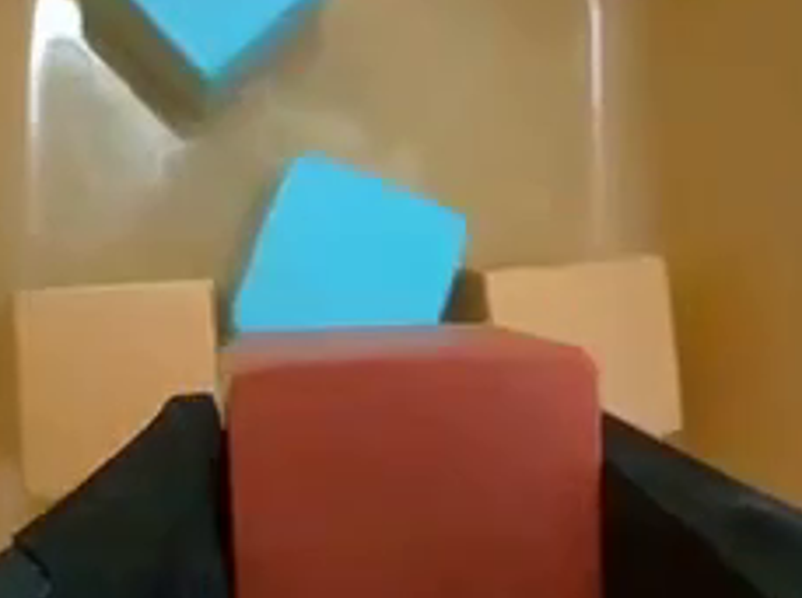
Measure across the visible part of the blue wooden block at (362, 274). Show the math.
Actual size ~ 3.0 cm
Endpoints: (257, 236), (444, 304)
Size in the image = sqrt((444 - 257)**2 + (304 - 236)**2) = 199 px
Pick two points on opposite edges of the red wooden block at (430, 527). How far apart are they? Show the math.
Actual size ~ 2.8 cm
Endpoints: (232, 534), (596, 522)
Size in the image = sqrt((596 - 232)**2 + (534 - 522)**2) = 364 px
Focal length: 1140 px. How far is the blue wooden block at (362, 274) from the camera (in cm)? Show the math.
Distance = focal length * actual size / size in the image = 1140 * 3.0 / 199 = 17.2 cm
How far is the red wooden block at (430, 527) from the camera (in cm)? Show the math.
Distance = focal length * actual size / size in the image = 1140 * 2.8 / 364 = 8.8 cm
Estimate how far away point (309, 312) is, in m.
0.167
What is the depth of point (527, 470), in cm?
8.7
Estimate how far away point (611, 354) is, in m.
0.175
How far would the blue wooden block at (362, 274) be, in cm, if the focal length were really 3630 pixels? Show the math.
Distance = focal length * actual size / size in the image = 3630 * 3.0 / 199 = 54.7 cm
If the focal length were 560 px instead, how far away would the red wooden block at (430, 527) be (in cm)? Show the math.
Distance = focal length * actual size / size in the image = 560 * 2.8 / 364 = 4.3 cm
